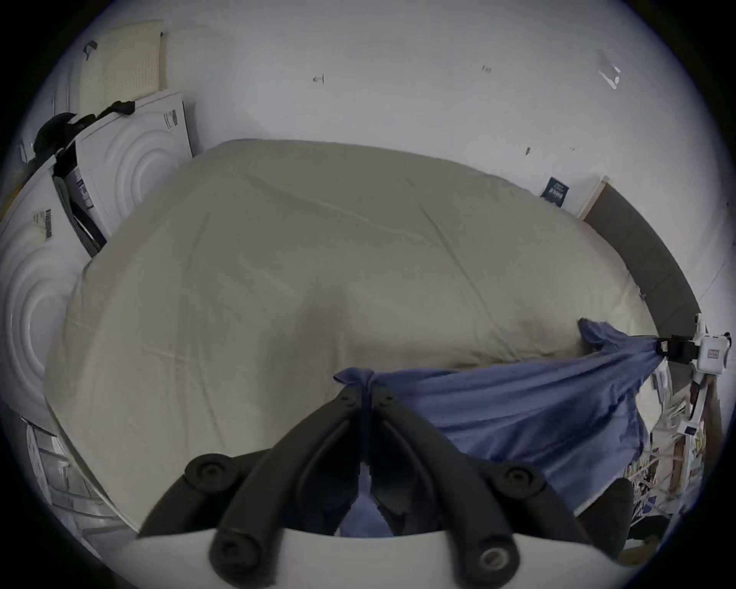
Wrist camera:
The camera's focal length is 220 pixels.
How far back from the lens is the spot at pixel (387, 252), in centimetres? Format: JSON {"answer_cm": 32.9}
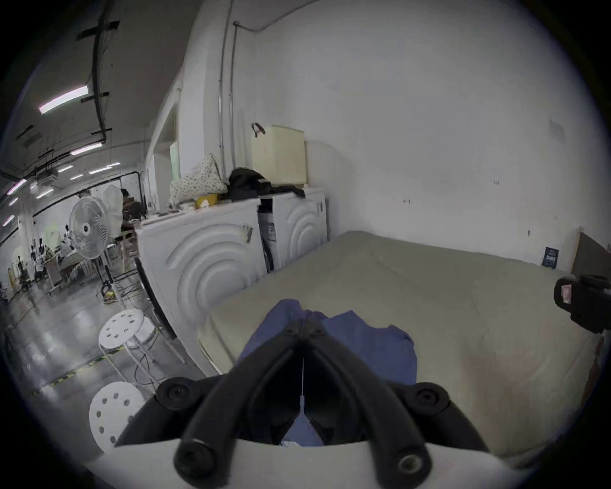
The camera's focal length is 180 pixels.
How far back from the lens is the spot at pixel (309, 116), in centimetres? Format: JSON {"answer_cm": 130.3}
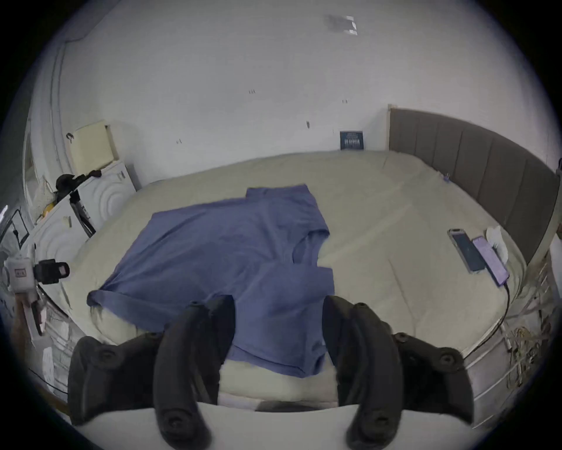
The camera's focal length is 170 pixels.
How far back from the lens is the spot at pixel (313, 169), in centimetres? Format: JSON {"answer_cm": 71.3}
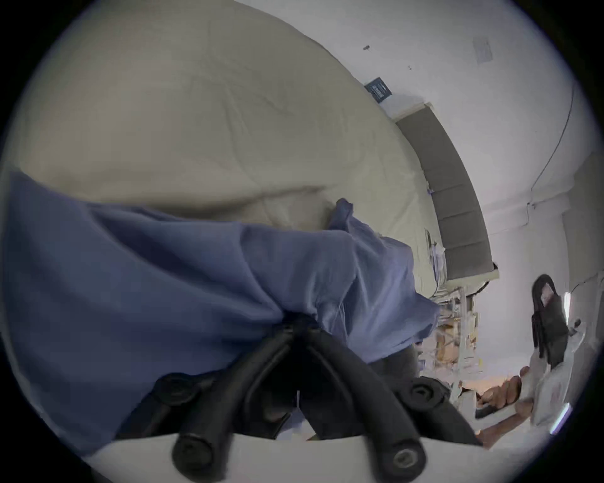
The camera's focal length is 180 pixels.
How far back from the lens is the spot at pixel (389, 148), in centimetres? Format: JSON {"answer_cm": 48.2}
